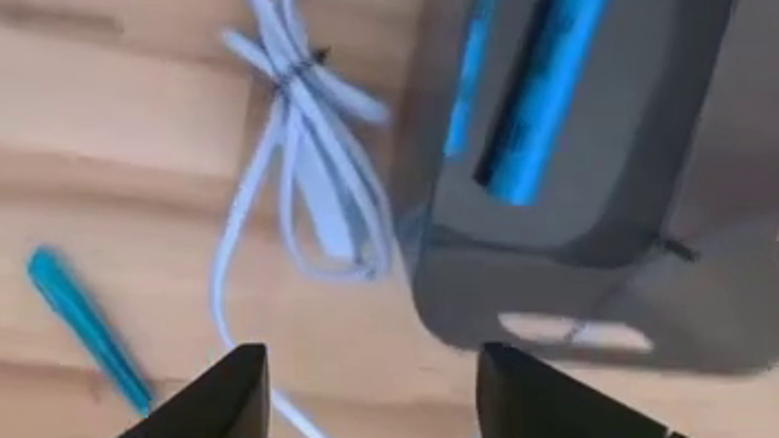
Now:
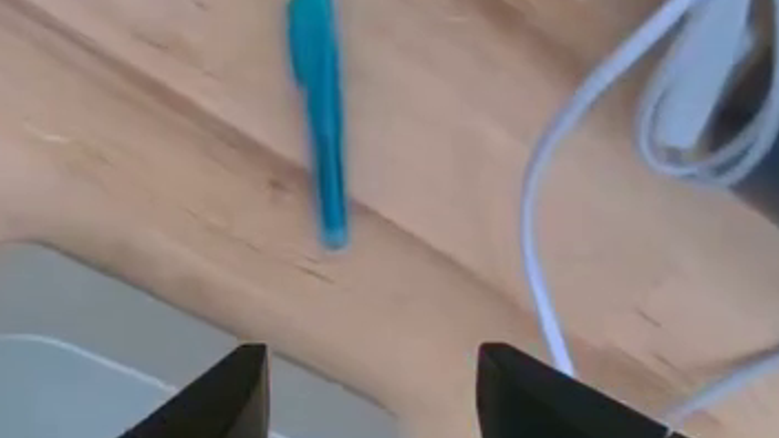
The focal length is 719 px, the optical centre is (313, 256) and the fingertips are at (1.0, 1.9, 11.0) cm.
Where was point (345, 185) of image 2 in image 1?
[136, 372]
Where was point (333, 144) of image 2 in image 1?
[108, 349]
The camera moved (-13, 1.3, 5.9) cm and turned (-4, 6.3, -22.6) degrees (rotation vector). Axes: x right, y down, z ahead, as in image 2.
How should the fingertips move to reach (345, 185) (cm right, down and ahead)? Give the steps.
Same point in image 1: (136, 372)
Lens distortion: small
With the camera's turn undone = (136, 372) rotated by (4, -6.3, 22.6) degrees = (30, 231)
Disparity in x = 30 - 345 = -315 px
Pixels from centre = 30 - 313 = -283 px
Depth = (focal length × move right - pixels from centre × move ahead) / disparity = (719 × (-13) - (-283) × 5.9) / (-315) = (-9347 - (-1669.7)) / (-315) = -7677.3 / (-315) = 24.4 cm
Right of the camera = (x - centre x) × depth / focal length = (345 - 313) × 24.4 / 719 = 1.1 cm
Down from the camera = (y - centre y) × depth / focal length = (185 - 256) × 24.4 / 719 = -2.4 cm
Offset = (right, down, depth) - fingertips = (1.1, -2.4, 24.4) - (1.0, 1.9, 11.0) = (0.1, -4.3, 13.4) cm
Is that point where the fingertips would close? no
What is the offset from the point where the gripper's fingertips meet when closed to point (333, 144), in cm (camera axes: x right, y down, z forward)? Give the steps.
Same point in image 1: (108, 349)
Lens distortion: small
With the camera's turn undone = (108, 349) rotated by (4, -6.3, 22.6) degrees = (11, 198)
Disparity in x = 11 - 333 = -322 px
Pixels from centre = 11 - 313 = -302 px
Depth = (focal length × move right - pixels from centre × move ahead) / disparity = (719 × (-13) - (-302) × 5.9) / (-322) = (-9347 - (-1781.8)) / (-322) = -7565.2 / (-322) = 23.5 cm
Right of the camera = (x - centre x) × depth / focal length = (333 - 313) × 23.5 / 719 = 0.7 cm
Down from the camera = (y - centre y) × depth / focal length = (144 - 256) × 23.5 / 719 = -3.7 cm
Offset = (right, down, depth) - fingertips = (0.7, -3.7, 23.5) - (1.0, 1.9, 11.0) = (-0.3, -5.6, 12.5) cm
Is that point where the fingertips would close? no
